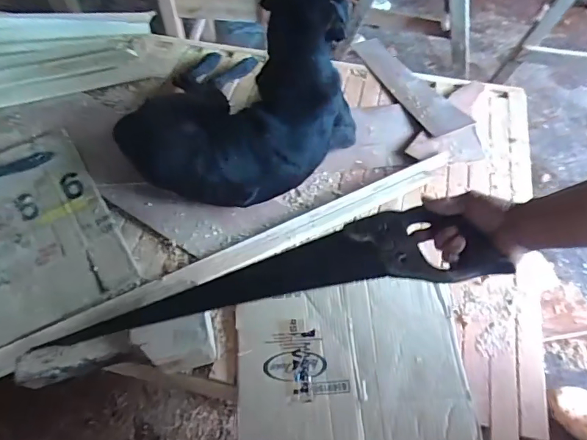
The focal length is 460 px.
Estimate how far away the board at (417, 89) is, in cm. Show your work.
Edges: (352, 43), (456, 130)
Real size ≈ 35.1 cm
Size in the image = √((456 − 352)² + (130 − 43)²) = 136 px
Distance = focal length × real size ÷ size in the image = 460 × 35.1 ÷ 136 = 118.7 cm
